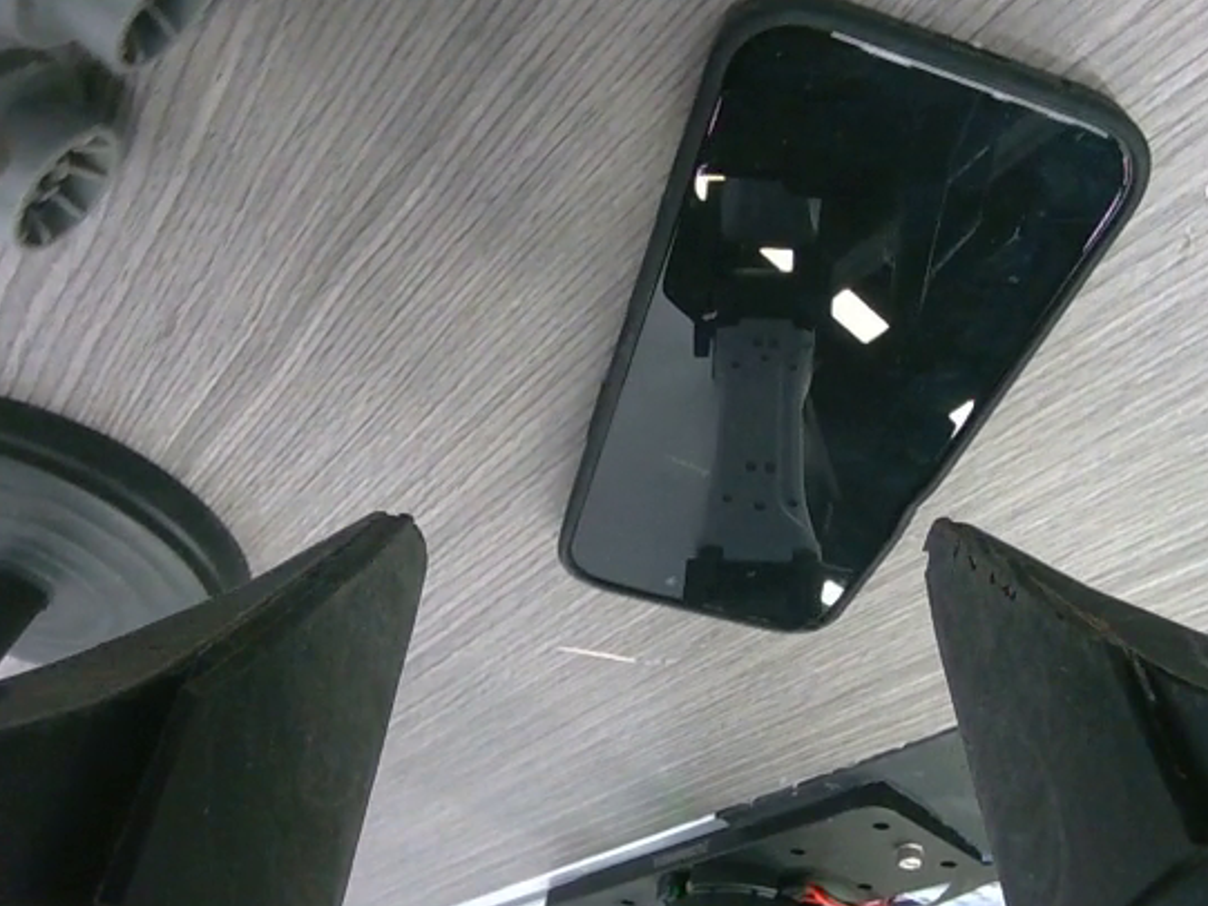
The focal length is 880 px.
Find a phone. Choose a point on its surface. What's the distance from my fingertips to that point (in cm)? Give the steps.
Where the fingertips would meet: at (672, 529), depth: about 14.9 cm
Phone: at (892, 204), depth: about 14.9 cm
Ahead = object depth - fingertip depth = 14.9 - 14.9 = 0.0 cm
Right of the fingertips: about 3.7 cm
Down from the fingertips: about -5.5 cm
Straight-line distance = sqrt(ahead^2 + right^2 + down^2) = sqrt(0.0^2 + 3.7^2 + (-5.5)^2) = 6.6 cm
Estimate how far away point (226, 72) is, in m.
0.155
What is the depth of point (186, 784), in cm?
7.7
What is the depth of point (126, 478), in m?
0.223
